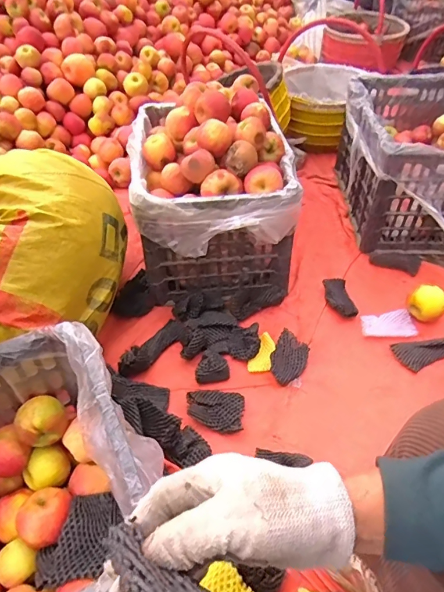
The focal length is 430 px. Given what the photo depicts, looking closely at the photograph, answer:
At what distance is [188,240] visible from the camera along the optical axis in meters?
0.90

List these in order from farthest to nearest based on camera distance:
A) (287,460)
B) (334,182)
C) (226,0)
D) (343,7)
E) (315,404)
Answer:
(343,7) → (226,0) → (334,182) → (315,404) → (287,460)

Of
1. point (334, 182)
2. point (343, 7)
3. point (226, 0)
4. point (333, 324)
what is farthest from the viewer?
point (343, 7)

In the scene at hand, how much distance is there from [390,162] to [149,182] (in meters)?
0.56

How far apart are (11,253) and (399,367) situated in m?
0.78

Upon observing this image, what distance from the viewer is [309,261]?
1.17 metres

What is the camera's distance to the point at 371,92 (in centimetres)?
132.7

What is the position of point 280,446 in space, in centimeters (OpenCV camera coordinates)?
(10.8, 27.8, 79.0)

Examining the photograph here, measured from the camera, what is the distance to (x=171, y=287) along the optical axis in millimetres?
1037

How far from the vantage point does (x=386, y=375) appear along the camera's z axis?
2.934ft

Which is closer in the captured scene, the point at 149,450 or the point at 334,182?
the point at 149,450

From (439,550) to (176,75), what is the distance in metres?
1.80

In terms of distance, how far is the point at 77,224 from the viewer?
0.77 m

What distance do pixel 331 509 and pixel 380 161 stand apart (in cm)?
95.2

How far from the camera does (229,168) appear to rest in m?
0.89

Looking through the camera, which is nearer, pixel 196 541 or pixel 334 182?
pixel 196 541

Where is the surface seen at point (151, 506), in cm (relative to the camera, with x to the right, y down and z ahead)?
(-4.1, 12.3, 25.0)

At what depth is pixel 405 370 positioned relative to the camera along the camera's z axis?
0.90m

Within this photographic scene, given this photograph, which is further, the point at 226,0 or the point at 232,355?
the point at 226,0

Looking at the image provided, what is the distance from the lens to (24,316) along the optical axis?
70.7cm

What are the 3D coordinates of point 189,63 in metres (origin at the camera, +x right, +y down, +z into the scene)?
(-0.142, -1.024, 1.889)

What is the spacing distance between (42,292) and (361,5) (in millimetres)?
2349

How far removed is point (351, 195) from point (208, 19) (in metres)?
1.38
